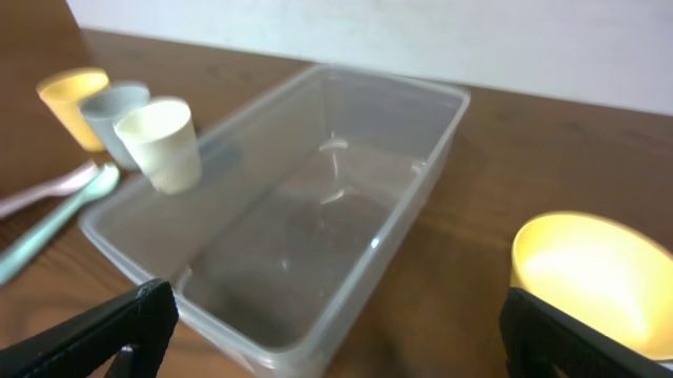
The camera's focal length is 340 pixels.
<question>Where is the white cup left-right relative to the gripper fingers, and how far? Give it in millimeters.</question>
<answer>left by 172</answer>
<question>In the approach direction, what's the distance between the fingertips and the white cup? Give it in millimeters. Digits only.</question>
<answer>264</answer>
<question>Fingertips to the container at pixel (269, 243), what's the distance? Give it in millimeters. Digits only.</question>
<answer>257</answer>
<question>what's the side-to-side gap from the fingers to the yellow bowl at pixel (594, 268)
Give it in millimeters.</question>
<answer>right by 227</answer>
<question>How far forward must the end effector still travel before its fingertips draw level with the yellow bowl at pixel (594, 268)? Give it in millimeters. Digits only.</question>
<answer>169</answer>
<question>Is the target, the pale teal spoon, left or right of where the fingers are?</question>
<answer>left</answer>
